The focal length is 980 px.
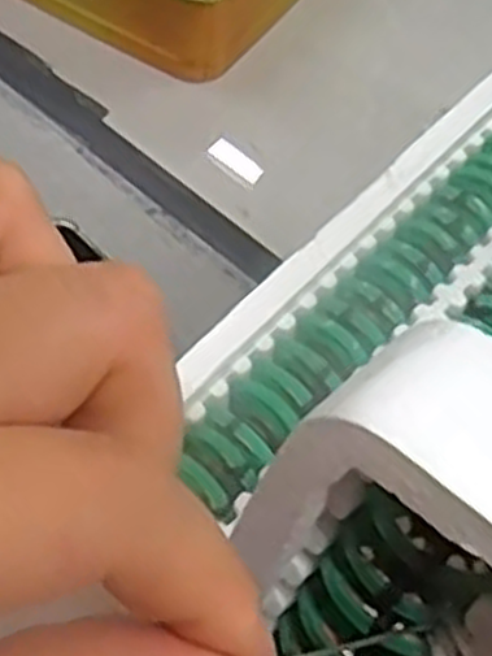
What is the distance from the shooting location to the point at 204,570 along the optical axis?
0.123 meters

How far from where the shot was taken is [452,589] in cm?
16.5

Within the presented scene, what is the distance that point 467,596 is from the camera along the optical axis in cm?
16.4

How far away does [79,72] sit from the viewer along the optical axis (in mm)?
510

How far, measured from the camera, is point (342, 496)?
0.168m

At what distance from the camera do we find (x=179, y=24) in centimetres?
49.0

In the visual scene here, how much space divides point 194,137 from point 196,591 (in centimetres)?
39.6

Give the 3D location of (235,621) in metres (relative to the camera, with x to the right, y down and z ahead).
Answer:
(-0.002, 0.036, 0.128)

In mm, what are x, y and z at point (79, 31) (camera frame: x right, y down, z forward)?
(-92, -164, 526)

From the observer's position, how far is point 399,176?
0.331 m

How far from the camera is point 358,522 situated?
174mm

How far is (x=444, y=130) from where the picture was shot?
34.2 centimetres

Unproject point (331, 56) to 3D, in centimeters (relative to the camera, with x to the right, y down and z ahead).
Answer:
(4.7, -14.8, 53.1)

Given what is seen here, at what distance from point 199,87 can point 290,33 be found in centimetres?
6.7
